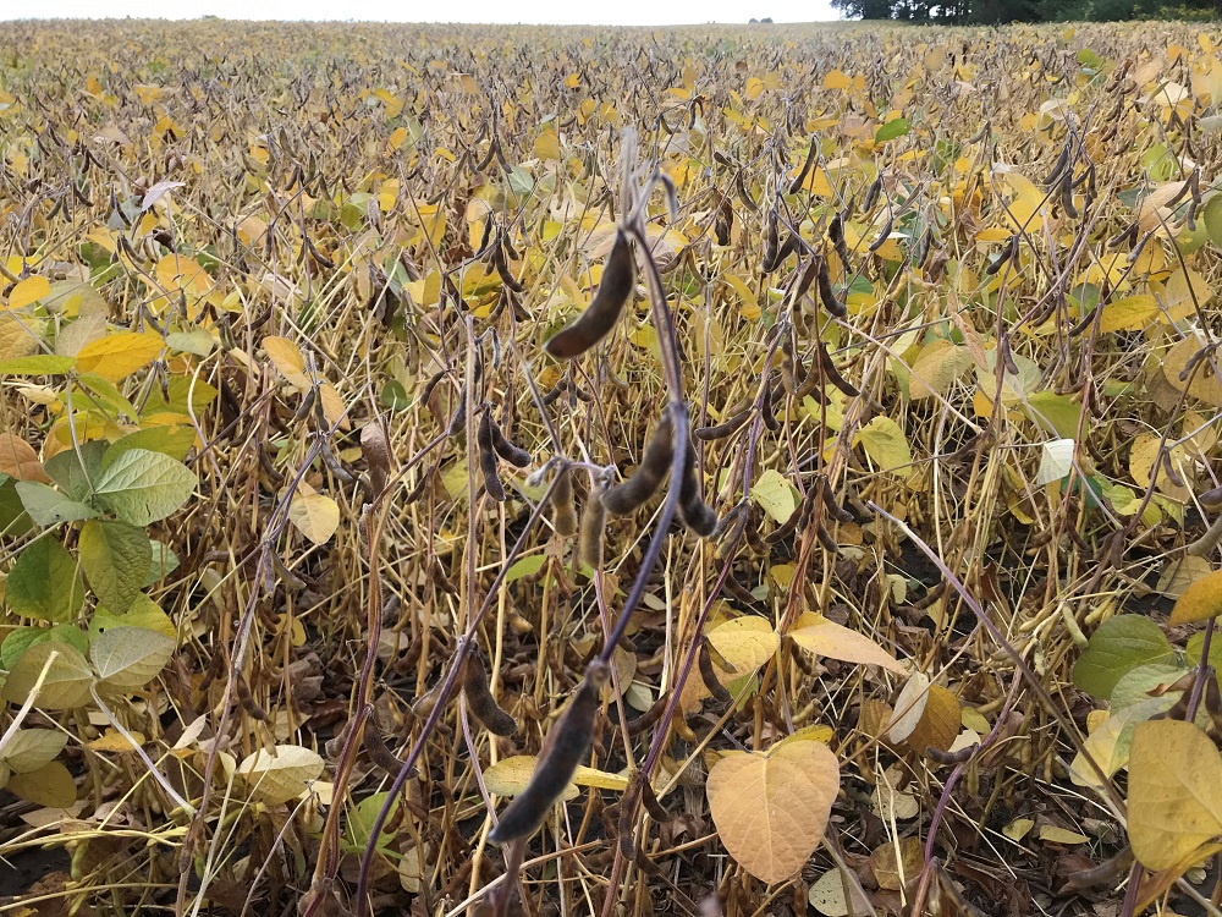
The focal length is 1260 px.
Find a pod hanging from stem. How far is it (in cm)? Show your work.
Position in the image: (599, 305)
Edge pixels: (566, 358), (631, 243)
Size in pixels = sqrt((631 - 566)^2 + (358 - 243)^2) = 132 px
Actual size ≈ 3.7 cm
Distance = focal length * actual size / size in pixels = 1260 * 3.7 / 132 = 35.3 cm
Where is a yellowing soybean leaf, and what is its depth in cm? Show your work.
Position in the image: (774, 806)
Edge pixels: (739, 863), (810, 742)
Size in pixels = sqrt((810 - 739)^2 + (863 - 742)^2) = 140 px
Actual size ≈ 6.1 cm
Distance = focal length * actual size / size in pixels = 1260 * 6.1 / 140 = 54.9 cm
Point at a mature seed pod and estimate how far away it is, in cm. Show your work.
Position in the image: (555, 761)
Edge pixels: (506, 841), (606, 668)
Size in pixels = sqrt((606 - 506)^2 + (841 - 668)^2) = 200 px
Actual size ≈ 5.3 cm
Distance = focal length * actual size / size in pixels = 1260 * 5.3 / 200 = 33.4 cm
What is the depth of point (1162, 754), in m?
0.455
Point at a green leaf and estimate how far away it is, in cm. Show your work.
Position in the image: (144, 486)
Edge pixels: (95, 490), (197, 481)
Size in pixels = sqrt((197 - 95)^2 + (490 - 481)^2) = 102 px
Actual size ≈ 5.8 cm
Distance = focal length * actual size / size in pixels = 1260 * 5.8 / 102 = 71.6 cm
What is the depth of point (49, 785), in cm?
71.3
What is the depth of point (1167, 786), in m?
0.457
